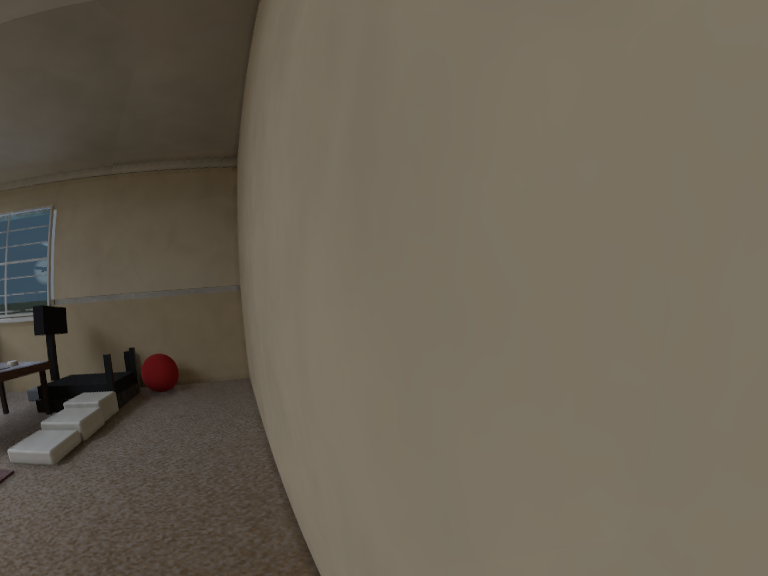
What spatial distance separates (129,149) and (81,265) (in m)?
1.50

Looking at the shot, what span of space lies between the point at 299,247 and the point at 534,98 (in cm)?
39.2

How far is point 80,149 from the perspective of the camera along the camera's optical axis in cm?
280.1

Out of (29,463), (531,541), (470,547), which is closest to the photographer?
(531,541)

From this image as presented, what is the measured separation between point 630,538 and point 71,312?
4883 mm

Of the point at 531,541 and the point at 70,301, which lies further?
the point at 70,301

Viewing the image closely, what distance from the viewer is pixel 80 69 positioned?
1.71 m

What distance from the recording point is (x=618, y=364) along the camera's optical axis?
0.08 m

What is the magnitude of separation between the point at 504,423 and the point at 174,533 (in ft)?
4.30

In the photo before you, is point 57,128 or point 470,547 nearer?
point 470,547

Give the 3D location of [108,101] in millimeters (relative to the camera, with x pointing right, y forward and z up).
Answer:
(-2496, 2247, 1690)

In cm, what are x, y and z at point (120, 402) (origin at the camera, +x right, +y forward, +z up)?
(-236.6, 248.9, -102.8)

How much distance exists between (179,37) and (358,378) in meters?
2.85

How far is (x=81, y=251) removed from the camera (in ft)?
10.57

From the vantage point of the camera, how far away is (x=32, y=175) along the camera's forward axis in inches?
112.34

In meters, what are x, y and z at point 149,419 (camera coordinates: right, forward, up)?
(-1.791, 2.197, -1.005)

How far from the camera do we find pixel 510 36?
101 mm

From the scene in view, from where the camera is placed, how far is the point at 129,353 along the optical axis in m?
3.13

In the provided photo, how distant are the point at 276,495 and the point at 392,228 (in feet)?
4.54

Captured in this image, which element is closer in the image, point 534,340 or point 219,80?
point 534,340

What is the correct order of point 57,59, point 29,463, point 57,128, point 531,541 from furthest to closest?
point 57,128, point 57,59, point 29,463, point 531,541

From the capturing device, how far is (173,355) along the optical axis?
3.63 meters

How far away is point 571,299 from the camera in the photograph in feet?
0.32
